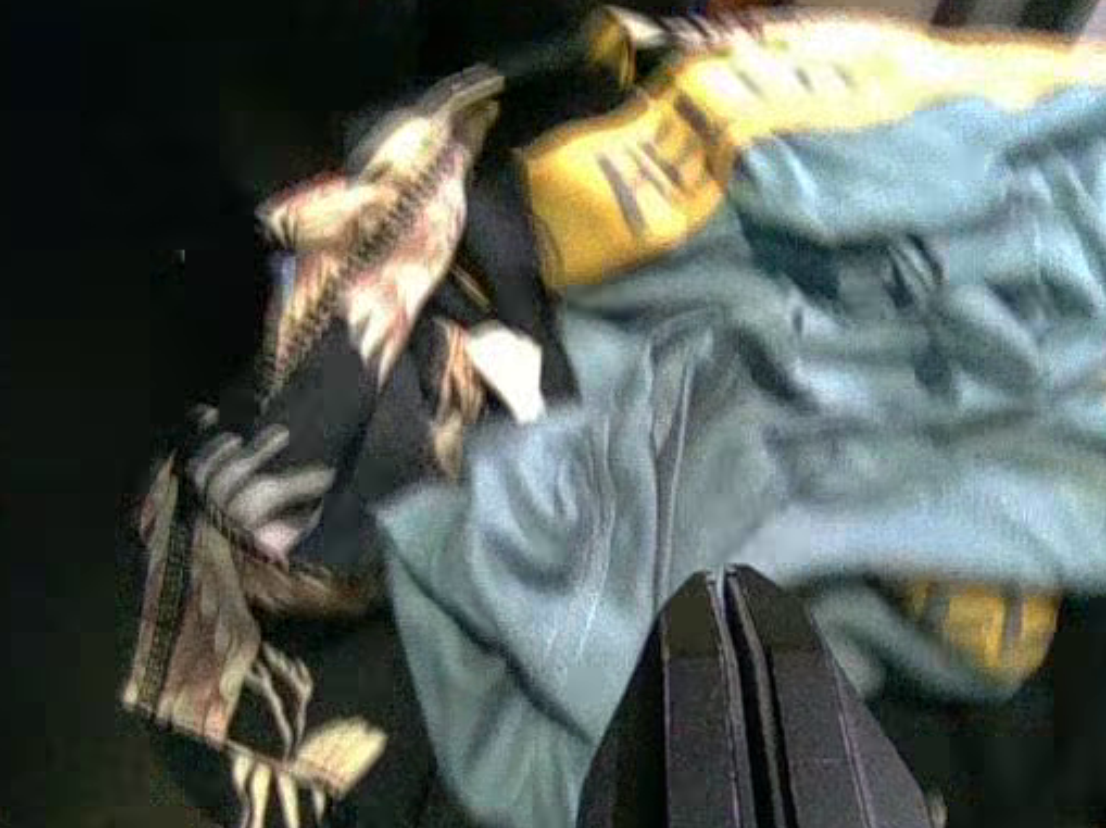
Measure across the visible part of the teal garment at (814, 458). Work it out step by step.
True size ≈ 12.1 cm
Edge pixels: (725, 202), (888, 670)
Size in the image = √((888 − 725)² + (670 − 202)²) = 496 px
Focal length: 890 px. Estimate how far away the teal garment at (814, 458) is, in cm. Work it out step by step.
Distance = focal length × true size / size in the image = 890 × 12.1 / 496 = 21.7 cm
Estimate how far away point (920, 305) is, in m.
0.206
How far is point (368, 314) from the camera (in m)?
0.218
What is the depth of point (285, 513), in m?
0.211
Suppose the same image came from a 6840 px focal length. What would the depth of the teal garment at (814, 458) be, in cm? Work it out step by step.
Distance = focal length × true size / size in the image = 6840 × 12.1 / 496 = 166.9 cm
